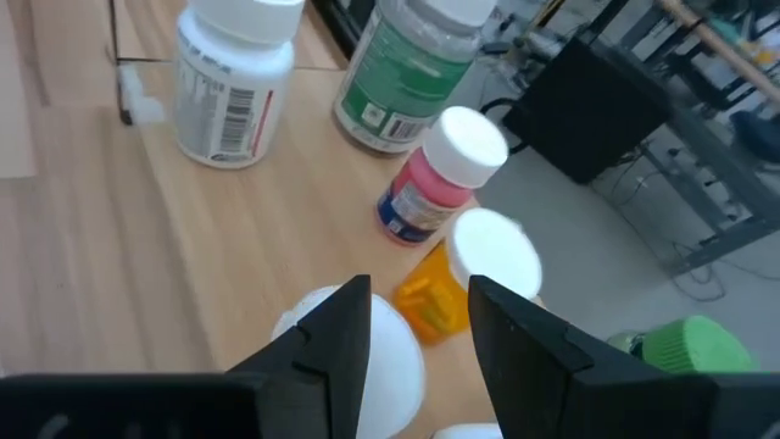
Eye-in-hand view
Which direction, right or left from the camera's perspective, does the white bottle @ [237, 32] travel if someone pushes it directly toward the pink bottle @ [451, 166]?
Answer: Right.
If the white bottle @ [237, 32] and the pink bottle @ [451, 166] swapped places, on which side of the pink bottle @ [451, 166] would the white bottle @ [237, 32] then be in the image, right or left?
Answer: Right.
